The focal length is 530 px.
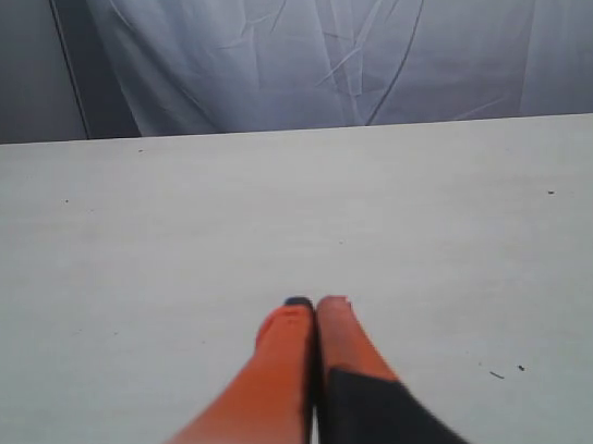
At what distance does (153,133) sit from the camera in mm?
956

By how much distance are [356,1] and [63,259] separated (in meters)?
0.52

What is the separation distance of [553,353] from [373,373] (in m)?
0.32

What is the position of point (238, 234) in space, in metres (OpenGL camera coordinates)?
(-0.053, -0.011, -0.494)

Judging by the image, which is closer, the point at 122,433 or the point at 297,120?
the point at 122,433

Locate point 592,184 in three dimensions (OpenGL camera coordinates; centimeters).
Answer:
(30.0, 3.8, -53.9)

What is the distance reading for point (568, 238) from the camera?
462 mm

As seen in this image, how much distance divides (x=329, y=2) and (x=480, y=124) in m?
0.27

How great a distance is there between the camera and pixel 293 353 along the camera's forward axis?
0.09 meters

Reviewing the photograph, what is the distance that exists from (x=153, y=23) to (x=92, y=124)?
0.26 meters

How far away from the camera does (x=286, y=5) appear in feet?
2.45

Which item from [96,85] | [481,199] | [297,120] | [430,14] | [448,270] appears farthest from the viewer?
[96,85]

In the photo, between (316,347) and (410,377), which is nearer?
(316,347)

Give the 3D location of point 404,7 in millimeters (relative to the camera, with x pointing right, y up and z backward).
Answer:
(153, 303, -739)

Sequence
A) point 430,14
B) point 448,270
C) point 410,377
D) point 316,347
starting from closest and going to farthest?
point 316,347 → point 410,377 → point 448,270 → point 430,14

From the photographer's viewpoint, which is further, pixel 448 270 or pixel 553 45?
pixel 553 45

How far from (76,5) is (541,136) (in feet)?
2.35

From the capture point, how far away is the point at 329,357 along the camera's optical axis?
9.1cm

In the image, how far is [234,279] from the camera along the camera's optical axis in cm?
44.0

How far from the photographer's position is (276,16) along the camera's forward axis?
0.76m

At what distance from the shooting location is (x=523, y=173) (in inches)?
22.28

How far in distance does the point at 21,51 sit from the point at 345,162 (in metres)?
0.57

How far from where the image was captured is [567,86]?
798 mm
